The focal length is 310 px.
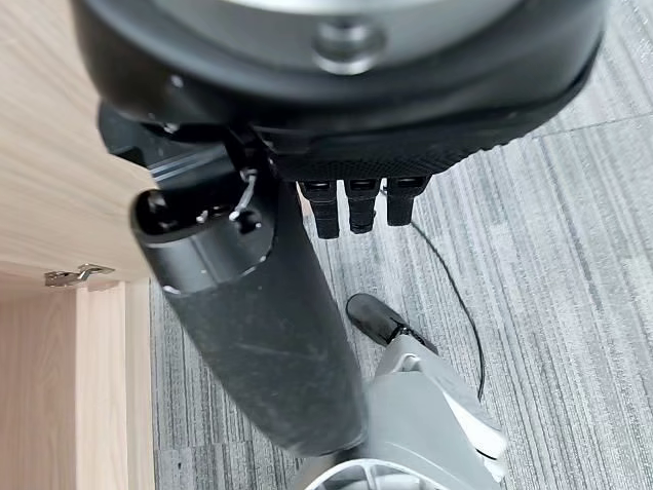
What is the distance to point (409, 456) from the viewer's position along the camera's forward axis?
0.458 feet

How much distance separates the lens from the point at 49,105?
0.216 meters

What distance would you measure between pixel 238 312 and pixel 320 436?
61 mm

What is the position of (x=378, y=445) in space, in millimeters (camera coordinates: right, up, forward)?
(24, -92, 139)

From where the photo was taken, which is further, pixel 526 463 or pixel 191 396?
pixel 191 396

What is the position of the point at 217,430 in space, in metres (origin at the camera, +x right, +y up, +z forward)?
(-0.208, -0.354, 0.580)

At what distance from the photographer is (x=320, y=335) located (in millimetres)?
89

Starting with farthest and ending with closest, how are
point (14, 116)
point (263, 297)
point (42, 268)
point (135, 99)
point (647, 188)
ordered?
point (647, 188) → point (42, 268) → point (14, 116) → point (263, 297) → point (135, 99)

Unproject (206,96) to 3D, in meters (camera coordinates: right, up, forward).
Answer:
(-0.019, 0.023, 0.049)

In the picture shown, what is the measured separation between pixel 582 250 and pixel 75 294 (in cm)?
95.1

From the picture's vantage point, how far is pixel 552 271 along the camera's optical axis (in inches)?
22.09

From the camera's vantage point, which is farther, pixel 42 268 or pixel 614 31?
pixel 614 31

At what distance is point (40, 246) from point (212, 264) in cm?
47.1

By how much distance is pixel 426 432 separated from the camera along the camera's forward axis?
0.161 meters

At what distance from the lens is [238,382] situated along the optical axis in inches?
3.24

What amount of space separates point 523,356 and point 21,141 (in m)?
0.704

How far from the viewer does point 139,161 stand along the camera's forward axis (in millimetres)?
61

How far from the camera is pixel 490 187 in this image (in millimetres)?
617

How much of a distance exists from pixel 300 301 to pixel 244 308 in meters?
0.015

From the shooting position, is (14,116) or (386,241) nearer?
(14,116)

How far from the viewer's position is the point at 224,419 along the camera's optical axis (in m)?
0.584

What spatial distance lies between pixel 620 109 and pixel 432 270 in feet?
1.633

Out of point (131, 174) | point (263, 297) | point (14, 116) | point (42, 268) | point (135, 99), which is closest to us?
point (135, 99)
